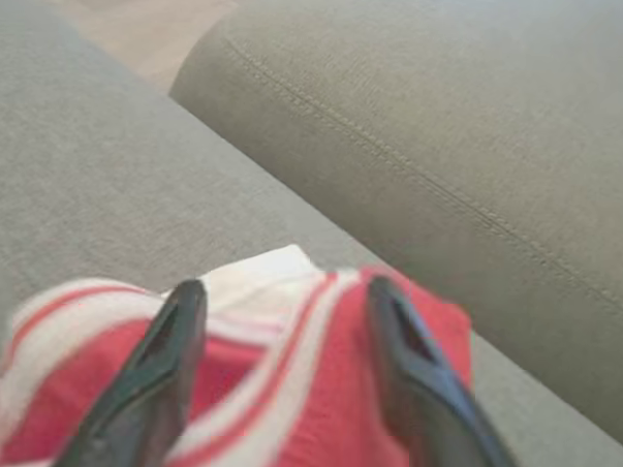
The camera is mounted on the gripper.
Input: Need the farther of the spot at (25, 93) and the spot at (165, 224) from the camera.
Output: The spot at (25, 93) is more distant.
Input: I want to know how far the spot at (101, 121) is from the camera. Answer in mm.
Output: Close to 252mm.
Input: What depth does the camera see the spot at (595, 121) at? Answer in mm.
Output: 420mm.
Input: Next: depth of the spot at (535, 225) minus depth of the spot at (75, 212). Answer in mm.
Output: 149mm behind.
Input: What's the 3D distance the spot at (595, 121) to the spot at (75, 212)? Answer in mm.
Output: I'd say 396mm.
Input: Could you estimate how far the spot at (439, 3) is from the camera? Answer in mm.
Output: 490mm or so.
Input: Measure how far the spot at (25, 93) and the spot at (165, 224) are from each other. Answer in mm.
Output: Just about 109mm.
